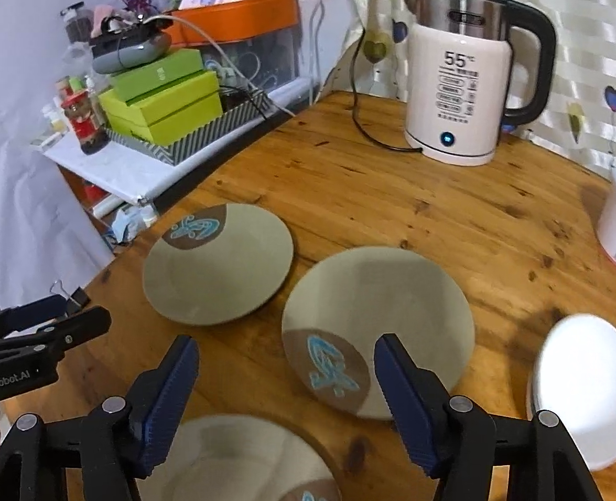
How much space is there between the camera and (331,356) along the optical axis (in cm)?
22.7

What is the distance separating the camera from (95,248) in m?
1.047

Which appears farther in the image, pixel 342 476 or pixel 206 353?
pixel 206 353

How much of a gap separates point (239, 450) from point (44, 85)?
1086mm

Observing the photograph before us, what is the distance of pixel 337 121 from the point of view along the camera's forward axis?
500 mm

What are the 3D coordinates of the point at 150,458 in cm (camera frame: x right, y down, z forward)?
(-3.7, 5.1, 6.0)

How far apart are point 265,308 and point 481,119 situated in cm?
34.4

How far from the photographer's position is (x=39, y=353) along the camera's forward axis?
0.107 metres

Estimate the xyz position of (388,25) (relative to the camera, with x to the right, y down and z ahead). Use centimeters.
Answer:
(15.6, -41.1, 47.6)

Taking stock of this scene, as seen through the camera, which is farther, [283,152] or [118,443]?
[283,152]

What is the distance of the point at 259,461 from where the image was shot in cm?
18.2

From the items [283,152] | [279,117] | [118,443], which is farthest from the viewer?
[279,117]

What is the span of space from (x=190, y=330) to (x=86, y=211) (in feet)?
3.217

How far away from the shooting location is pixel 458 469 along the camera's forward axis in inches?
2.00

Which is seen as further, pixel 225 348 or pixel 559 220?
pixel 559 220

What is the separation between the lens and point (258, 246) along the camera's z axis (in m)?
0.309

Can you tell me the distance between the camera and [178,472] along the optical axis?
17.5 centimetres

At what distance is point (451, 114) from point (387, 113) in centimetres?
18.0

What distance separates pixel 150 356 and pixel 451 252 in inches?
11.73

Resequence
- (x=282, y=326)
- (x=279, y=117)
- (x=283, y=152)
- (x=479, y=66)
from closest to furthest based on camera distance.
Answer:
(x=282, y=326), (x=479, y=66), (x=283, y=152), (x=279, y=117)

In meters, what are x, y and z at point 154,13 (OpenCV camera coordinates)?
(-0.390, -0.633, 0.613)

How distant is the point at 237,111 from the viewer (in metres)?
0.506

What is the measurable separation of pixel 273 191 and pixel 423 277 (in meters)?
0.206
